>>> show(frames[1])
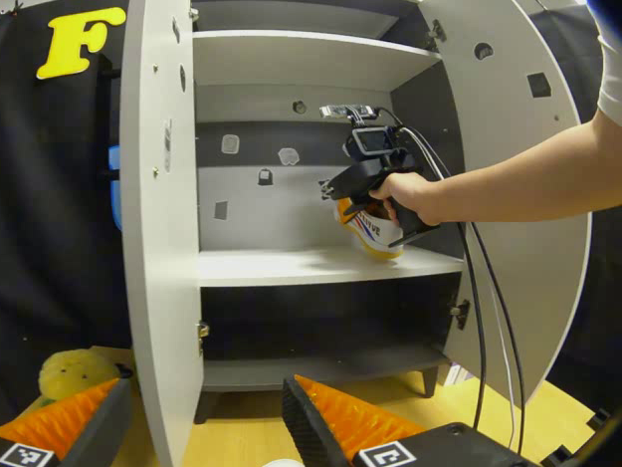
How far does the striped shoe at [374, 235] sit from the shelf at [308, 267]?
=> 0.125 metres
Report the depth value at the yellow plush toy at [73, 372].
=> 0.420 metres
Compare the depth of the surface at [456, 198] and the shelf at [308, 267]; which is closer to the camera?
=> the surface at [456, 198]
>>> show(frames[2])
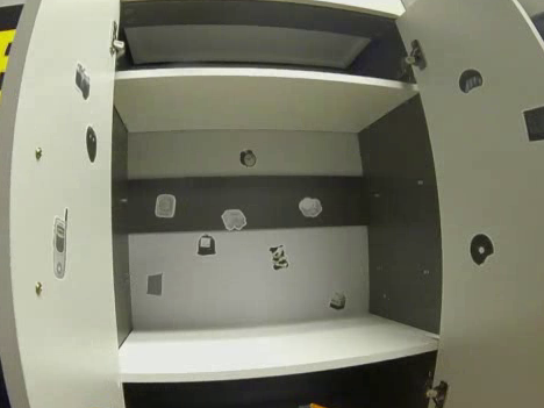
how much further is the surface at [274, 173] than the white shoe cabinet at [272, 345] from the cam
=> 0.216 metres
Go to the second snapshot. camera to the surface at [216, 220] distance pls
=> 0.696 metres
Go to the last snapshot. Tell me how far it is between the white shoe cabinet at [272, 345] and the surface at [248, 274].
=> 0.204 metres
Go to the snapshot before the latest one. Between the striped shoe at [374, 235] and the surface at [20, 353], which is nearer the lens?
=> the striped shoe at [374, 235]
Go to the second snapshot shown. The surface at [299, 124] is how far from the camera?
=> 0.724 metres
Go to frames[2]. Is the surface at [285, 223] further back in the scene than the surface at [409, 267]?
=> yes
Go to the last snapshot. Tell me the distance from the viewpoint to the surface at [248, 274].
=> 0.698 metres
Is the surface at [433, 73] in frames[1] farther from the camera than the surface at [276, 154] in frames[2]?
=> no
